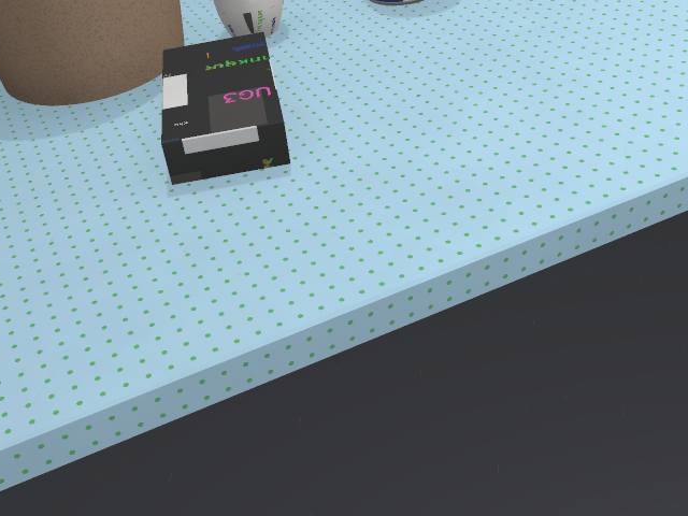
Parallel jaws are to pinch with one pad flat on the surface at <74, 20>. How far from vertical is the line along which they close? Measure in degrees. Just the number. 85
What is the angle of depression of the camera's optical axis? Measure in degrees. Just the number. 39
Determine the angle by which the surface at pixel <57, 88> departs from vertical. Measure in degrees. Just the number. 6
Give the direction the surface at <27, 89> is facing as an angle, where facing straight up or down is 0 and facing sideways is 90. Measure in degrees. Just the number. 84
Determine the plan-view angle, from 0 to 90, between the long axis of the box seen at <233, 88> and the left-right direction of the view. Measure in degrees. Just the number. 81
